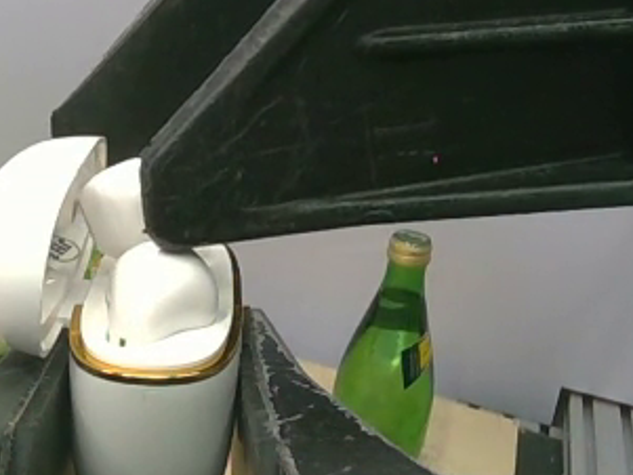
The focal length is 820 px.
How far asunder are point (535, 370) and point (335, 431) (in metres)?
0.688

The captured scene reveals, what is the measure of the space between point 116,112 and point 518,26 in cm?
8.4

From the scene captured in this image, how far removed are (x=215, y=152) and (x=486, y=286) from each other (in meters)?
0.648

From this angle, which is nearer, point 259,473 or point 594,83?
point 259,473

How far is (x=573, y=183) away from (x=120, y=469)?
73 mm

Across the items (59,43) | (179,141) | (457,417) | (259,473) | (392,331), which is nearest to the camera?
(259,473)

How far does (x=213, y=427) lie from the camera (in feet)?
0.346

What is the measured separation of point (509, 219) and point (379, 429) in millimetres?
235

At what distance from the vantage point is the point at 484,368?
75.9 centimetres

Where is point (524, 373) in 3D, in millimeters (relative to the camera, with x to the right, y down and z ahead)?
(179, 118, 751)

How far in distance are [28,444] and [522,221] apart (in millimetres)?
655

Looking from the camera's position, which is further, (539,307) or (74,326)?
(539,307)

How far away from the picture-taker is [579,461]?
0.661m

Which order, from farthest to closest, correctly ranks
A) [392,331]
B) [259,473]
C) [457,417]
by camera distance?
1. [457,417]
2. [392,331]
3. [259,473]

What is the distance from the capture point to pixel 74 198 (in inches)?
4.65

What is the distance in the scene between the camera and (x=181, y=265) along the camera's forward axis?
0.108 m

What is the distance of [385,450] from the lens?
3.48 inches

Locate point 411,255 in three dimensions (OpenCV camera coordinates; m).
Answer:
(0.059, 0.011, 0.541)

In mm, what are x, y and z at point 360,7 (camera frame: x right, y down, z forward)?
(6, -31, 109)

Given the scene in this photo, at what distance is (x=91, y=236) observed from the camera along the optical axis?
11.9 cm

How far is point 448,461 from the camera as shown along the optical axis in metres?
0.646

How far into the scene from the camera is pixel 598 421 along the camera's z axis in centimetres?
71.6

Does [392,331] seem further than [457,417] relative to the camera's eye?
No
